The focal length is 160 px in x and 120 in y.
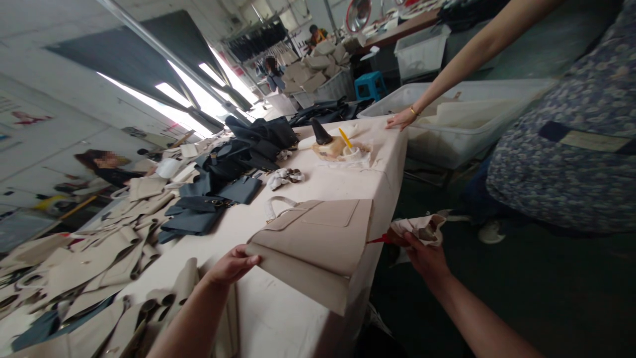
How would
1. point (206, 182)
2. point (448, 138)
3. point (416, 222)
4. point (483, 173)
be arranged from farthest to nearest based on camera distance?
point (206, 182) > point (448, 138) > point (483, 173) > point (416, 222)

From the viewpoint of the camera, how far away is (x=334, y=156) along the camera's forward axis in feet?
2.237

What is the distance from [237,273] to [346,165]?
1.830ft

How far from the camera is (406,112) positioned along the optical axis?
2.020 ft

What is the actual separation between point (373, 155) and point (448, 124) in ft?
1.520

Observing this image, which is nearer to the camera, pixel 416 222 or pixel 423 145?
pixel 416 222

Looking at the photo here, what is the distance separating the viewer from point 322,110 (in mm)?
1284

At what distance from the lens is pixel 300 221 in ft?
1.122

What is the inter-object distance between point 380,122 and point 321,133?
1.387ft

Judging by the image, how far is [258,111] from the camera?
20.193 feet

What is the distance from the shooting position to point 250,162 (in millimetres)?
785

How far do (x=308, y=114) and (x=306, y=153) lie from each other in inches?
27.17

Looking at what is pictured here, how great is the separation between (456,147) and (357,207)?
744 mm

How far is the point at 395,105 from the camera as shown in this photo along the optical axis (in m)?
1.166

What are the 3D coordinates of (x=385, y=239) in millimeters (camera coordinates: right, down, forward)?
(159, 192, 391)

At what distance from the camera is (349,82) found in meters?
2.872

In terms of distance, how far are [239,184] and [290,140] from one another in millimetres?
465

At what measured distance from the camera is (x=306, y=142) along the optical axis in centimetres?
87.7

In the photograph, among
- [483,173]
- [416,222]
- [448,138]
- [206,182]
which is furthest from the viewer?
[206,182]

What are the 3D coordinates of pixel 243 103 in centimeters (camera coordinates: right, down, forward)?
(-324.7, -429.9, 665.2)

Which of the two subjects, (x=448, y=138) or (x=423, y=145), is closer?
(x=448, y=138)

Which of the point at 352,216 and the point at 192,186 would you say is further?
the point at 192,186

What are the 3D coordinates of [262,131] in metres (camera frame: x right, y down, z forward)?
(-0.322, -0.363, 0.872)
